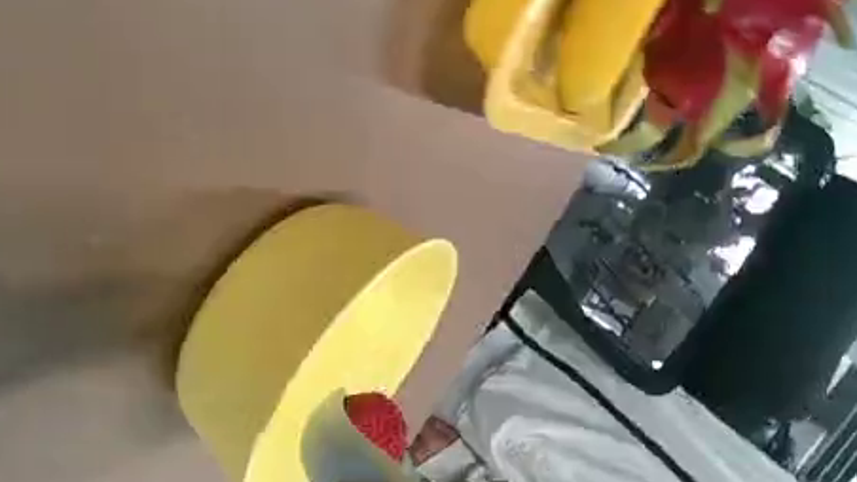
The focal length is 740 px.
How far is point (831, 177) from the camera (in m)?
1.138
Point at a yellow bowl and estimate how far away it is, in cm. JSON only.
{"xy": [330, 308], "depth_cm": 21.9}
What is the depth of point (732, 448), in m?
1.112
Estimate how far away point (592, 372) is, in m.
1.163
